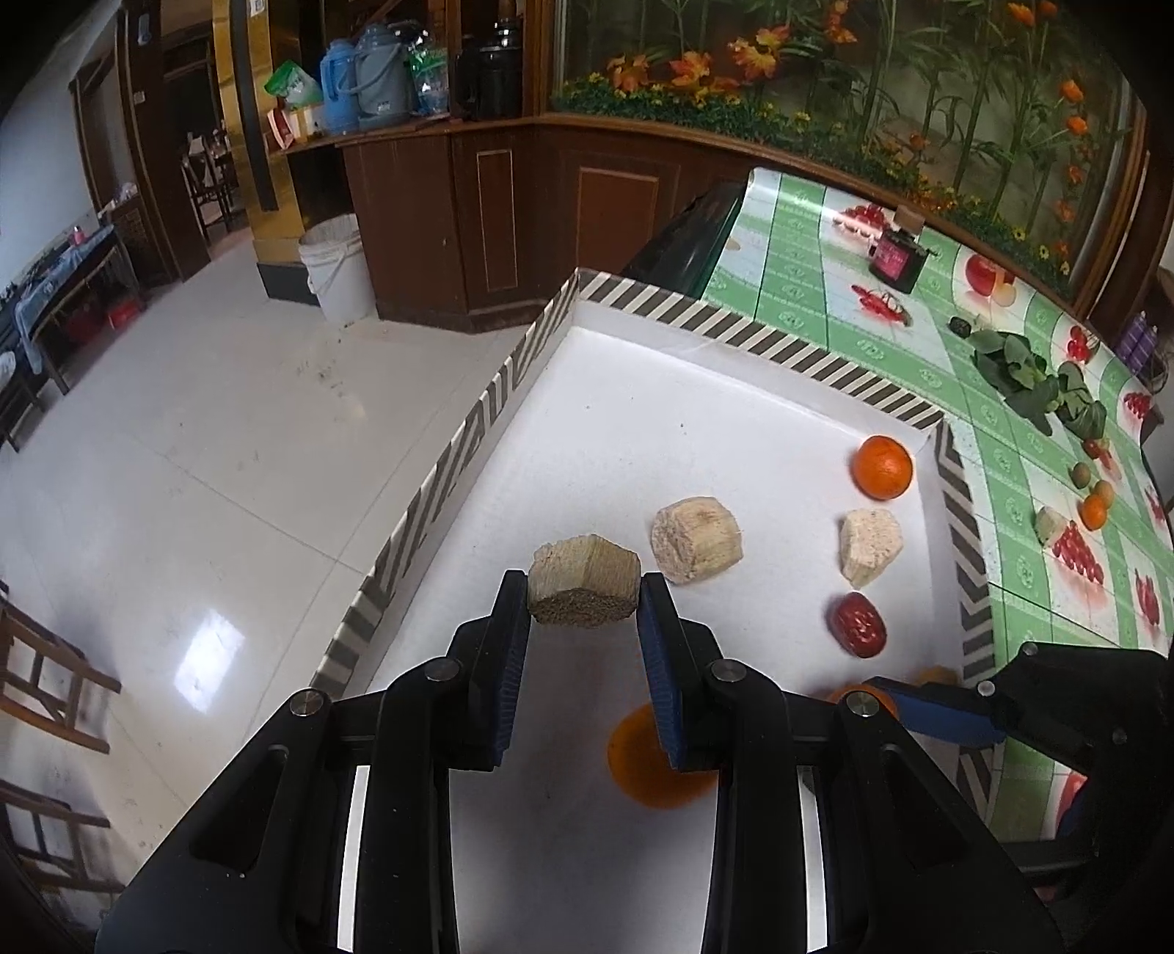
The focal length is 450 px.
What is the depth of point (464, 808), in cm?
10.8
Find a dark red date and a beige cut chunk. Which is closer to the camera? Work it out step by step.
Dark red date: pixel (858, 624), depth ≈ 14.0 cm
Beige cut chunk: pixel (585, 581), depth ≈ 10.6 cm
Depths: 10.6 < 14.0
Closer to the camera: beige cut chunk
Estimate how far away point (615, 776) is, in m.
0.104
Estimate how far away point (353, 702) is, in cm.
7.2
